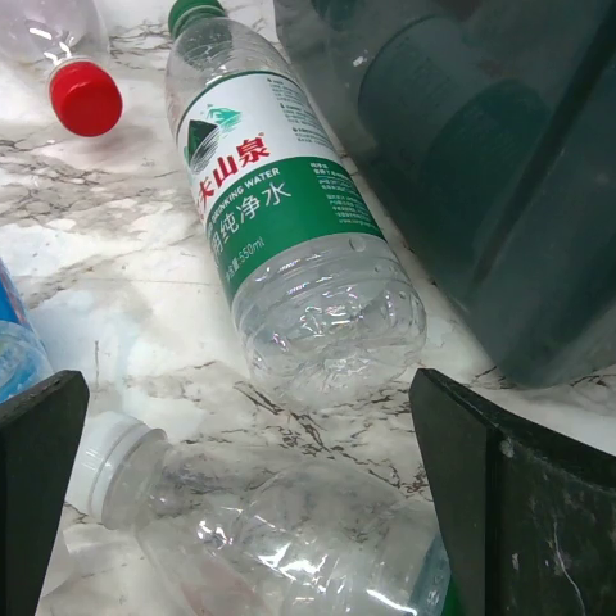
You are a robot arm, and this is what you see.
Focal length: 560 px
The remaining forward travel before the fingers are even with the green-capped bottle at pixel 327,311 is 3 centimeters.
